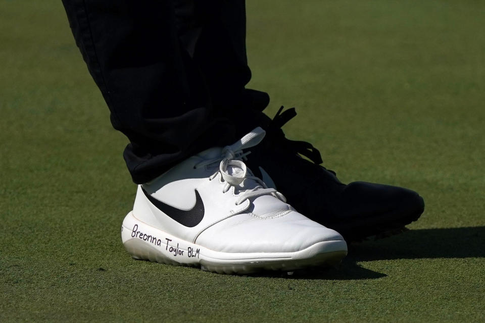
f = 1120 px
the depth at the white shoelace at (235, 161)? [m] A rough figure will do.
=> Roughly 1.40 m
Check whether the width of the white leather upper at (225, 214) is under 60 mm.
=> No
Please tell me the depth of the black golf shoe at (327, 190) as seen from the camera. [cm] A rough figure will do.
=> Roughly 149 cm
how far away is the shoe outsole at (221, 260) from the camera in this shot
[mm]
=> Roughly 1328 mm
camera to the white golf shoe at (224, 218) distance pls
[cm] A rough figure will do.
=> Roughly 137 cm
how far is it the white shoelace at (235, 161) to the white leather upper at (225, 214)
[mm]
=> Roughly 74 mm
